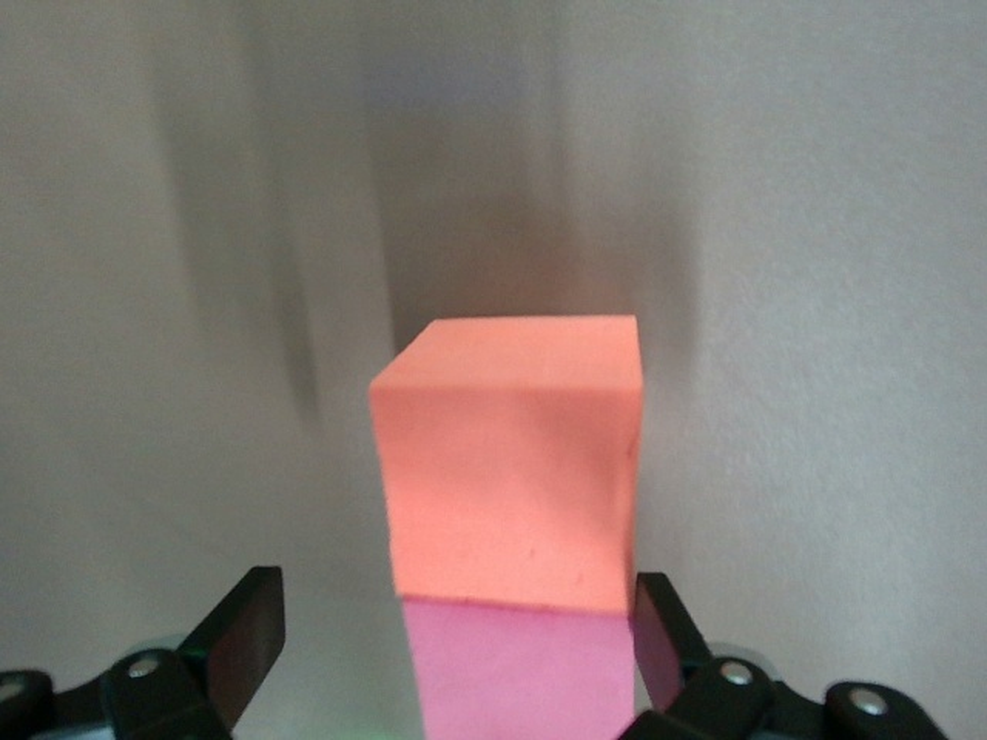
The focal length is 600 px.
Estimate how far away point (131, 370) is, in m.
0.22
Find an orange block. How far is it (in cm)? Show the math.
Position in the image: (509, 463)
Edge pixels: (381, 464), (636, 464)
Span in pixels = 636 - 381 = 255 px
Physical span: about 5.6 cm
Distance = focal length * physical span / span in pixels = 600 * 5.6 / 255 = 13.2 cm
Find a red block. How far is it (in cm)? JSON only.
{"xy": [515, 680], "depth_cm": 15.1}
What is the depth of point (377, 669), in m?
0.25
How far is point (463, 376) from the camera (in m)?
0.13
